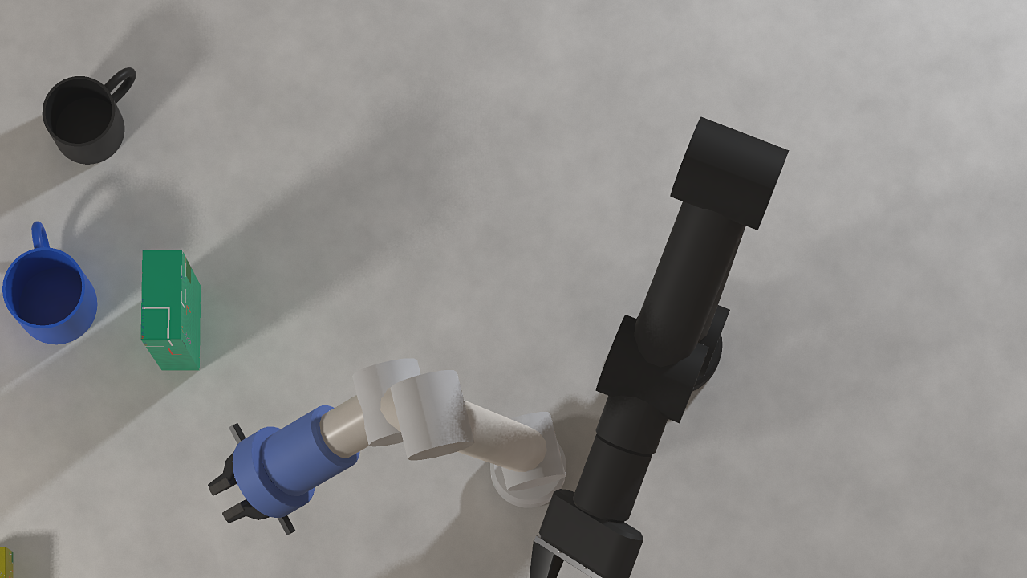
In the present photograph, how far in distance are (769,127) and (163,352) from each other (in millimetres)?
677

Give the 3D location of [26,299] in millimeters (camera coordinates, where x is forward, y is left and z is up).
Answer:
(3072, 503, -11)

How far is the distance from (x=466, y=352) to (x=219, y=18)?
0.444m

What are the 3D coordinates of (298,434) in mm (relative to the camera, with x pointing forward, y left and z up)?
(2647, 191, -130)

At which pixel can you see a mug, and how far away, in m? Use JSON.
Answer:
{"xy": [87, 116], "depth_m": 3.111}

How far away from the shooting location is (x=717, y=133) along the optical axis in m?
2.480

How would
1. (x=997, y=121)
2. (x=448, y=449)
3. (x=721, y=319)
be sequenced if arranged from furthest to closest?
(x=997, y=121), (x=721, y=319), (x=448, y=449)

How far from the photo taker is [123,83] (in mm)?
3094

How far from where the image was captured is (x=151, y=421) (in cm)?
305.0

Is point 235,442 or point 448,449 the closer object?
point 448,449

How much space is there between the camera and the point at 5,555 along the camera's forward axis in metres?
2.976

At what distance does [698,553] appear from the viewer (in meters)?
3.022

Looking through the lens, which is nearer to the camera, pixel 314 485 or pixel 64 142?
pixel 314 485

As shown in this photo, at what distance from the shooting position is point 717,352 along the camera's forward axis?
9.934 feet

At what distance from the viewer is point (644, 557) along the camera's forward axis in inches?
118.94

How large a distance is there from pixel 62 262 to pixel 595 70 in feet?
1.936

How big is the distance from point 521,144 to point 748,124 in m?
0.239

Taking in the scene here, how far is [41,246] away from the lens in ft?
9.870
